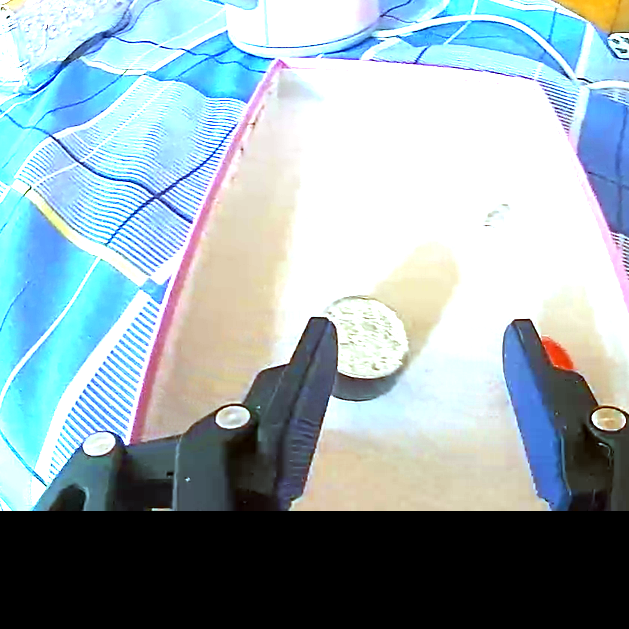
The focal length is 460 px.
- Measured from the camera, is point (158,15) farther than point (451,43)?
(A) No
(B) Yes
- B
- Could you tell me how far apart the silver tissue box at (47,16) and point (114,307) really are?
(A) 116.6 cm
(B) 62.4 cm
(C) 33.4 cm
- C
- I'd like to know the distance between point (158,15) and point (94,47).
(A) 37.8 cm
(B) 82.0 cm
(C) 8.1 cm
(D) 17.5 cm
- C
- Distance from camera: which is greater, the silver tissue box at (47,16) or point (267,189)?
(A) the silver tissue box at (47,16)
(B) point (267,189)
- A
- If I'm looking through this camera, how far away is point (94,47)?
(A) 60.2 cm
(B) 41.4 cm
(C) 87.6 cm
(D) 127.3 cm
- B
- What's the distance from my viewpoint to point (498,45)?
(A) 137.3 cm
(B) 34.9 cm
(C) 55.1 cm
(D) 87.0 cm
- B
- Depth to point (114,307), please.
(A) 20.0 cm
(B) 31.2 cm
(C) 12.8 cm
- A
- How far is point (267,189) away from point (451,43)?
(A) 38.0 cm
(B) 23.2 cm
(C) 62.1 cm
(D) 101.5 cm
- B
